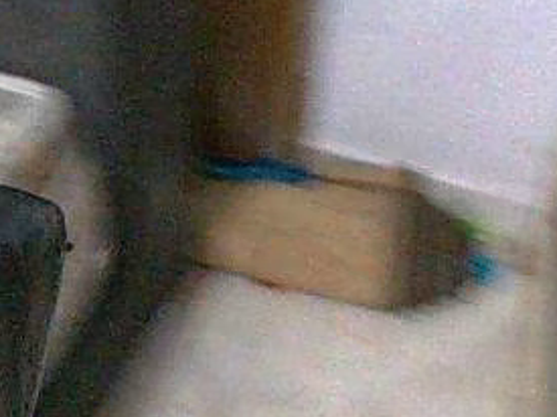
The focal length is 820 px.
Q: Going by depth from the camera, is the surface at (414, 339) the nearer one relative to the surface at (19, 365)? Reply YES or NO.
A: NO.
Q: In the actual world, the surface at (215, 353) is how far from the surface at (503, 359) in centimeters?
A: 36.3
Q: Say the depth of the surface at (215, 353). Measure in centimeters.
A: 102.7
Q: hey which is further back, the surface at (489, 274) or the surface at (13, 361)
A: surface at (489, 274)
